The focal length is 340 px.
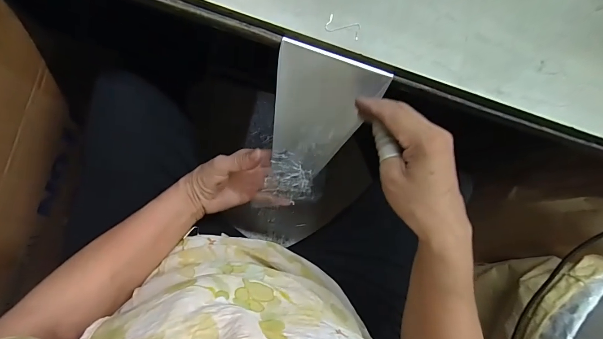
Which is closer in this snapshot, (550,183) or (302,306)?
(302,306)

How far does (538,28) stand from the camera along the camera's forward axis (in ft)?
1.258

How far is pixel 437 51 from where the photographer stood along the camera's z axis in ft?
1.166

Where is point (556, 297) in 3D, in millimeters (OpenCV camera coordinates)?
(384, 193, 523)

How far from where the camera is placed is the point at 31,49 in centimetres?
40.1

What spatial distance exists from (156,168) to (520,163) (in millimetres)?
619

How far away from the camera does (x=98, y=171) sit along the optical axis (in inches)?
16.14

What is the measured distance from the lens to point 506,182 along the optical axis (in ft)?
2.226

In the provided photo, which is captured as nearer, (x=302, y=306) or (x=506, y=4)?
(x=302, y=306)

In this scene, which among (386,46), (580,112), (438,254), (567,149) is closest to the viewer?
(438,254)

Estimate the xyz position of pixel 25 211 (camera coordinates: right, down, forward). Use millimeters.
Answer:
(-407, 62, 486)

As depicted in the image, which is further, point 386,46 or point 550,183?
point 550,183

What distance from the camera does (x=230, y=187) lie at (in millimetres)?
435

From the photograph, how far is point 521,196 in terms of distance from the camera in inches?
26.61

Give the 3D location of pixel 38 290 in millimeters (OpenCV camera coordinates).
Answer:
(-243, 112, 305)

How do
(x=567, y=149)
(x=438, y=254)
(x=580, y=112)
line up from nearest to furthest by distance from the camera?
(x=438, y=254) → (x=580, y=112) → (x=567, y=149)

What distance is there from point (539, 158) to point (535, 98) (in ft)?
0.903

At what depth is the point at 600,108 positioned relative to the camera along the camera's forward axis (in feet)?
1.305

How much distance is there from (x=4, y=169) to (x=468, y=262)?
53.8 centimetres

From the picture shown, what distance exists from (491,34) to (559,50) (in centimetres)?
8.2

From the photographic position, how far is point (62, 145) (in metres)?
0.529

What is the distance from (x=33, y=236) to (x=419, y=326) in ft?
1.897

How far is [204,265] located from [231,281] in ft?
0.225
